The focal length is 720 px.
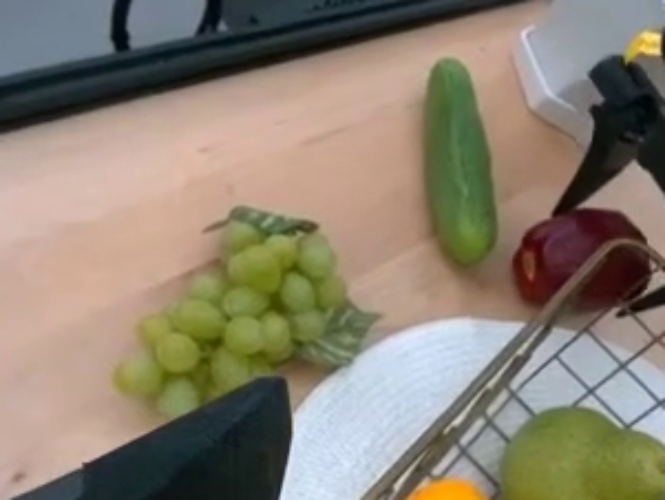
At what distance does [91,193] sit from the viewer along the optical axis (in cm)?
40.7

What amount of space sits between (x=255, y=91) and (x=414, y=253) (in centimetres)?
14.5

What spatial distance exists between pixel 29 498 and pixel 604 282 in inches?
15.18

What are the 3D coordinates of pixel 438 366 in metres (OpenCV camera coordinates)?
(0.061, 0.067, 0.406)

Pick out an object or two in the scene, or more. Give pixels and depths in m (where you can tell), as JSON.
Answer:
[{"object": "dark red apple", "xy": [571, 251]}, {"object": "pear", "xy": [582, 481], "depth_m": 0.321}, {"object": "cucumber", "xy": [460, 162], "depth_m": 0.457}]

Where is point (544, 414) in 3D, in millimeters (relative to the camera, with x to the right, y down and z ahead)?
(109, 85, 353)

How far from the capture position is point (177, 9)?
1.667 metres

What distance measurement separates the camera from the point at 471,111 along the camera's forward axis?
0.487 m

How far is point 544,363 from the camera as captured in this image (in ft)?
1.371

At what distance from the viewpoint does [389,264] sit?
0.438m

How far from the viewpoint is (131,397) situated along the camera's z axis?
1.162 feet

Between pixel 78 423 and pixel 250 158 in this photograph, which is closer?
pixel 78 423

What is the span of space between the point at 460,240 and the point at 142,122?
19.5 centimetres

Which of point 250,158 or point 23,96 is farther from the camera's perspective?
point 250,158

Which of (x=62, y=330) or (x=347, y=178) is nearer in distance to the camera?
(x=62, y=330)

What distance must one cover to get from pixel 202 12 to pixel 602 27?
1.332 metres

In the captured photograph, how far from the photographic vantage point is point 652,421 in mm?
427

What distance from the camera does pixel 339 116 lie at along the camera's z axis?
1.609ft
